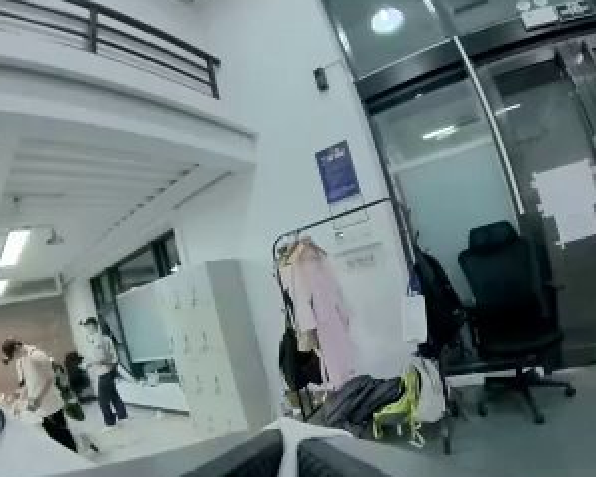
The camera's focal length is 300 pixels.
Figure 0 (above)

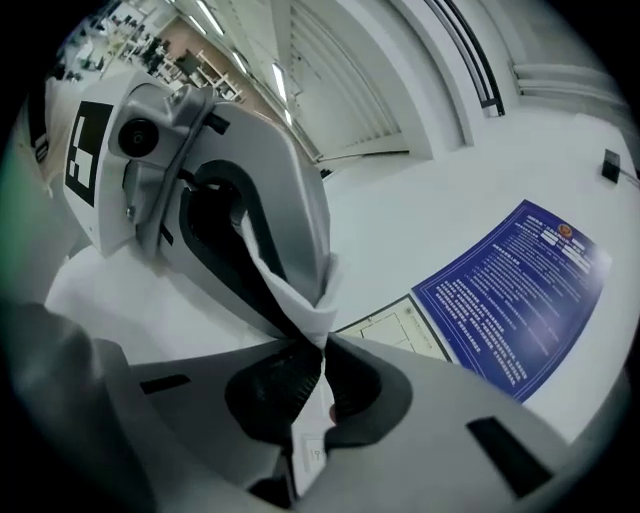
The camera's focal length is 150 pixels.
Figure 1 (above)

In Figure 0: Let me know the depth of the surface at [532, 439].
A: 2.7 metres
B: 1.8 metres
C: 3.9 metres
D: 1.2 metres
D
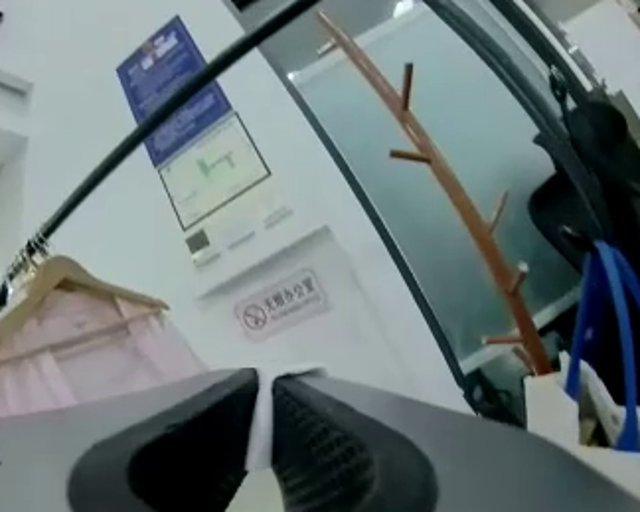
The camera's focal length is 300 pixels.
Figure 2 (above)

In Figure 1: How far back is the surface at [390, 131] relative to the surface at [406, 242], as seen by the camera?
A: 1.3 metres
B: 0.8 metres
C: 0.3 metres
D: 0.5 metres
B
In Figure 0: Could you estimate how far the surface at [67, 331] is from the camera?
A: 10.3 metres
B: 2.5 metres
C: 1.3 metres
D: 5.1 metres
D
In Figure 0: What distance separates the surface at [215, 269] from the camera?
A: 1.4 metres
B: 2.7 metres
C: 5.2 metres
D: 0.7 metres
B
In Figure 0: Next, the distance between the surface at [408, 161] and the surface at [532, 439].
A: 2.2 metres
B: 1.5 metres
A
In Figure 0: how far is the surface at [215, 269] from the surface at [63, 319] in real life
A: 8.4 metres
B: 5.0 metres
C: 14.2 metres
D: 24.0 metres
B
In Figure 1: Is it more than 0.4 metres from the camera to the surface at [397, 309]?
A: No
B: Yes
A
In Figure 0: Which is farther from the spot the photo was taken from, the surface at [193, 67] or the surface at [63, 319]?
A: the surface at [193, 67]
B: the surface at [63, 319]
B
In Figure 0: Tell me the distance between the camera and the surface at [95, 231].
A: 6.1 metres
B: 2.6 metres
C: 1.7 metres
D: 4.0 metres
D
